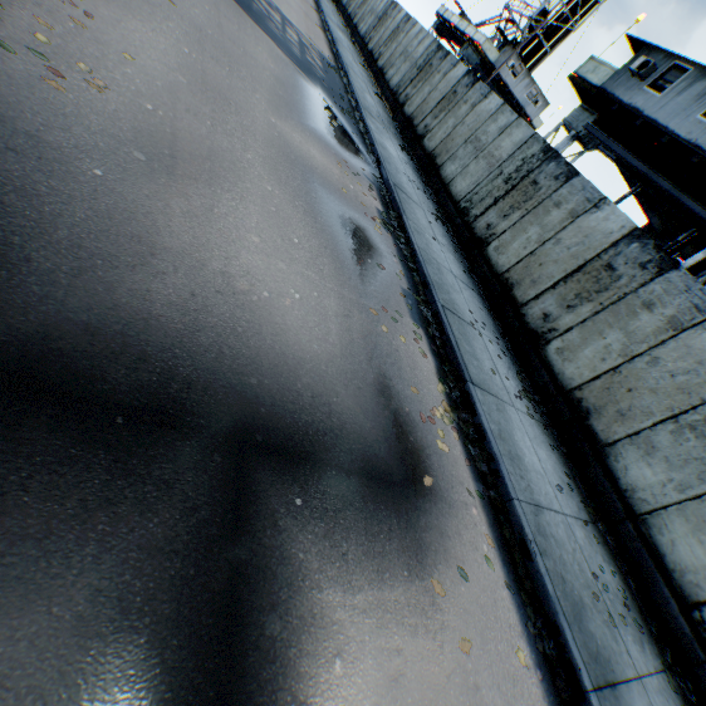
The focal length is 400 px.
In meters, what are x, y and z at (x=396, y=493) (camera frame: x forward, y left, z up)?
(3.98, -0.42, -1.35)

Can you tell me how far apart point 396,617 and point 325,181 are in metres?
6.98

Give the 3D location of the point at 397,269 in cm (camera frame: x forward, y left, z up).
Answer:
(763, -85, 161)

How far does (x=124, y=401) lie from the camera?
8.50 feet

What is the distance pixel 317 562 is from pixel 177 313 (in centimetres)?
220

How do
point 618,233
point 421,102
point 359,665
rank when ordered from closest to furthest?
point 359,665
point 618,233
point 421,102

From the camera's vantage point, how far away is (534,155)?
1109 cm

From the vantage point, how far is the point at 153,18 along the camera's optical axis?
6.24 meters

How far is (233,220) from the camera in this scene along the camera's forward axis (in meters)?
4.61

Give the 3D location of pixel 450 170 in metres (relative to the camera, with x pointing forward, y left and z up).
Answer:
(13.73, -3.38, 6.38)

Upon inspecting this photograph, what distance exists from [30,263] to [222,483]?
1946mm

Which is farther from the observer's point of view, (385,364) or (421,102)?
(421,102)

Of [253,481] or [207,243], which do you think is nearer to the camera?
[253,481]

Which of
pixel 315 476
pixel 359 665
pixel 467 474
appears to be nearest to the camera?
pixel 359 665

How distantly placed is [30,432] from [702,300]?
9.28m

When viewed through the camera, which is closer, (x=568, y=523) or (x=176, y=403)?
(x=176, y=403)

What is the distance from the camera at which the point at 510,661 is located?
3.80 m

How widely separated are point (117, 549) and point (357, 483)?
1.99 meters

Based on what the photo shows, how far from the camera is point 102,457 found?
233cm

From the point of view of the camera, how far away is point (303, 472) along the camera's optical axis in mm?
3300

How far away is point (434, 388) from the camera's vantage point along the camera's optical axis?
230 inches

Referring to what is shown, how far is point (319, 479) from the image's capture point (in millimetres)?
3386

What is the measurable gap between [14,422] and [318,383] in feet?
7.90
